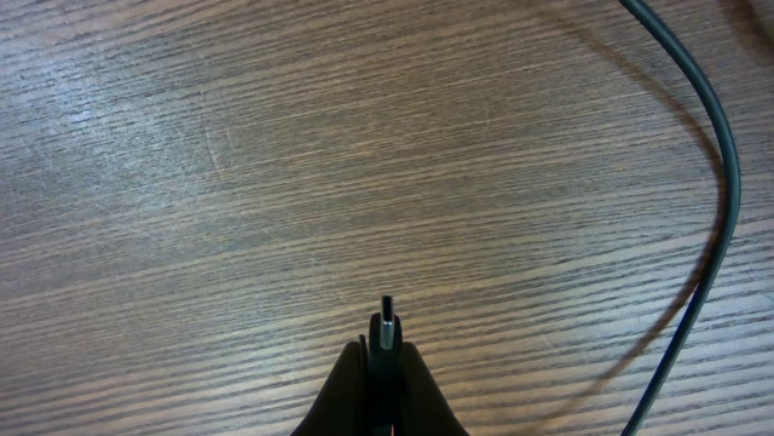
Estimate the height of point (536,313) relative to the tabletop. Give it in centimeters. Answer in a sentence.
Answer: It's 0.0 centimetres up.
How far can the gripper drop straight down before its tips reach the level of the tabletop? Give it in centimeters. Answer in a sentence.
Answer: The drop is 6.5 centimetres.
